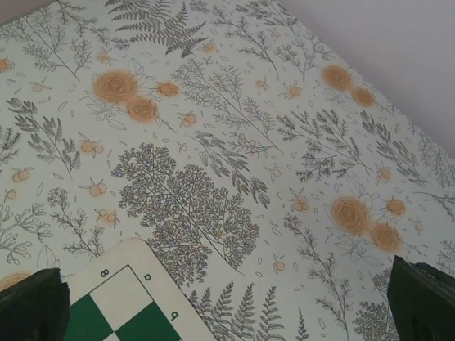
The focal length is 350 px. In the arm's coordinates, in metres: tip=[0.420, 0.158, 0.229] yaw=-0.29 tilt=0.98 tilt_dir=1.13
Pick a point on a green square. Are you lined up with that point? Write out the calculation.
Green square: at (146, 334)
Where the gripper would land if it went straight down: (180, 335)
Error right in the picture ≈ -0.027 m
Error up in the picture ≈ 0.000 m
Picture right, in the arm's axes = (cos(yaw), sin(yaw)) = (cos(-0.29), sin(-0.29)) = (0.958, -0.286)
Picture up, in the arm's axes = (-sin(yaw), cos(yaw)) = (0.286, 0.958)
Move = error right · picture right + error up · picture up = -0.027 · (0.958, -0.286) + 0.000 · (0.286, 0.958) = (-0.026, 0.008) m
New position = tip + move = (0.420, 0.158) + (-0.026, 0.008) = (0.394, 0.166) m
Distance to move = √((-0.026)² + 0.008²) = 0.027 m
Lined up (within 0.02 m)? 0.027 ≥ 0.02, so no
